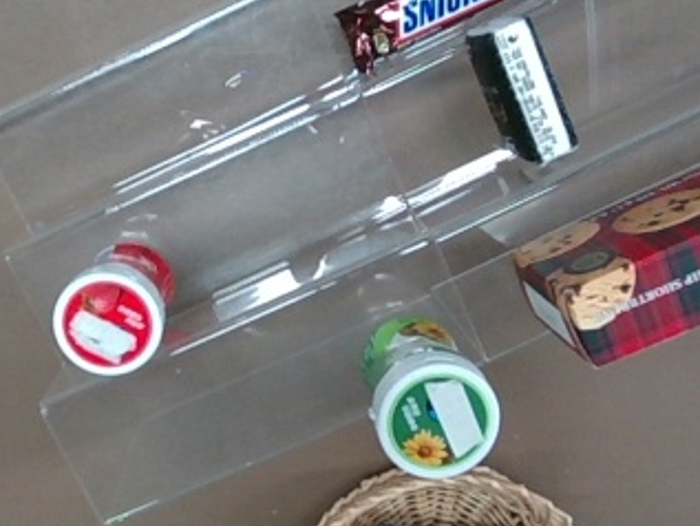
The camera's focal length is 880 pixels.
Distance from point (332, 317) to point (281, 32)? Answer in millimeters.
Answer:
188 millimeters
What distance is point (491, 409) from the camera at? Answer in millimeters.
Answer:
367 millimeters
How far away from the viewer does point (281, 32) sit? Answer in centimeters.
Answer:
53.6 centimeters
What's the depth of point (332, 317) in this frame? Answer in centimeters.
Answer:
46.2 centimeters
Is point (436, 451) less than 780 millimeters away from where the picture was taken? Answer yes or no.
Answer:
yes
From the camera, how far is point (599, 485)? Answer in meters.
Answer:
0.628 meters
